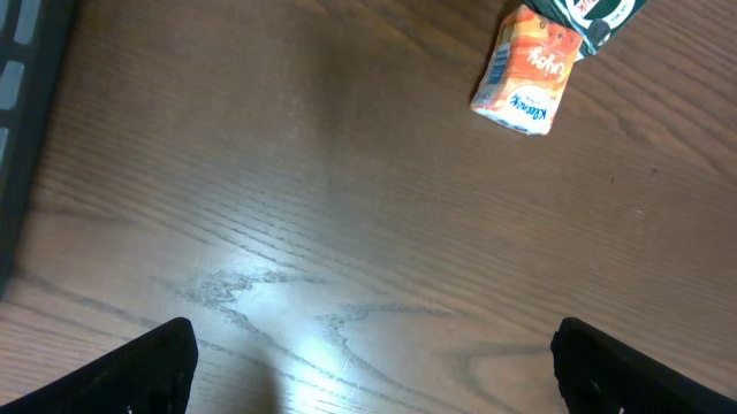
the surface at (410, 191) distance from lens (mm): 283
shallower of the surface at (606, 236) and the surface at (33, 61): surface at (33, 61)
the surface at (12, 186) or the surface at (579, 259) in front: surface at (12, 186)
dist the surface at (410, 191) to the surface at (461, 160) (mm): 46
